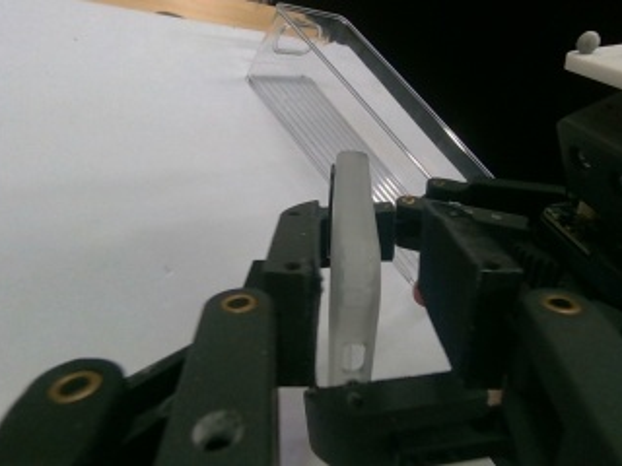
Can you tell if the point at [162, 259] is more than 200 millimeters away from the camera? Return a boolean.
True
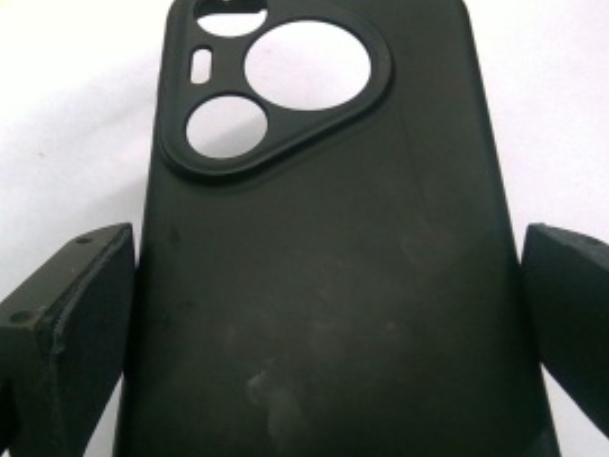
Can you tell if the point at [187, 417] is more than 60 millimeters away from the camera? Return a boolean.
True
